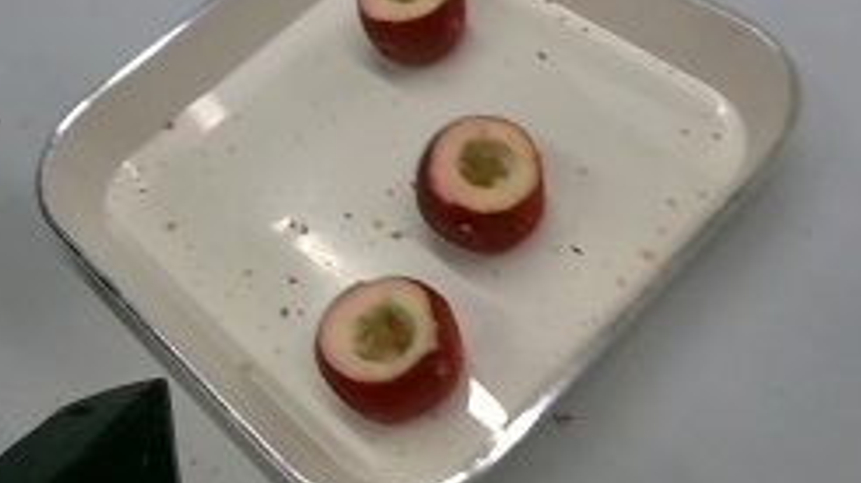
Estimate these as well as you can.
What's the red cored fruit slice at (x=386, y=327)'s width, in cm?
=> 2.9 centimetres.
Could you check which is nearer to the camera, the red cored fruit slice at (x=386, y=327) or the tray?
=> The red cored fruit slice.
